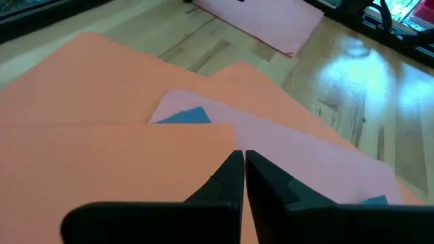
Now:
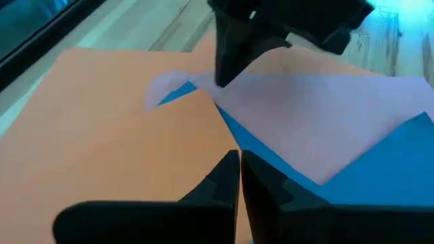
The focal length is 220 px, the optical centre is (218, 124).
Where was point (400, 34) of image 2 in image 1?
[364, 120]
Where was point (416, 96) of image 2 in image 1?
[368, 179]
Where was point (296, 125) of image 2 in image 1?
hidden
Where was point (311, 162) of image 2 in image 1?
hidden
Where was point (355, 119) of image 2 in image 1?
[320, 188]
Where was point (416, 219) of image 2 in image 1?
on the gripper
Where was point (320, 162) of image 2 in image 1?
hidden
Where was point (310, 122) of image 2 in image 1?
hidden
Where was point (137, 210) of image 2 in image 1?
on the gripper
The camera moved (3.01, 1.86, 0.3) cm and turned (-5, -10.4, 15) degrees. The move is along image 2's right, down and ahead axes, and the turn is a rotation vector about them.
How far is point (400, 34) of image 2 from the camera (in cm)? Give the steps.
Same point in image 1: (364, 120)
Lens distortion: small
Corrected for the turn = (364, 120) rotated by (5, 10.4, -15) degrees = (422, 49)
Disparity in x = 422 - 400 = 22 px
Pixels from centre = 422 - 218 = 204 px
Depth = (focal length * move right - pixels from centre * move ahead) / disparity = (220 * 3.01 - 204 * 0.3) / 22 = (662.2 - 61.2) / 22 = 601 / 22 = 27.3 cm
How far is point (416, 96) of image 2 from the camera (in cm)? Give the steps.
Same point in image 1: (368, 179)
Lens distortion: small
Corrected for the turn = (368, 179) rotated by (5, 10.4, -15) degrees = (442, 114)
Disparity in x = 442 - 416 = 26 px
Pixels from centre = 442 - 218 = 224 px
Depth = (focal length * move right - pixels from centre * move ahead) / disparity = (220 * 3.01 - 224 * 0.3) / 26 = (662.2 - 67.2) / 26 = 595 / 26 = 22.9 cm
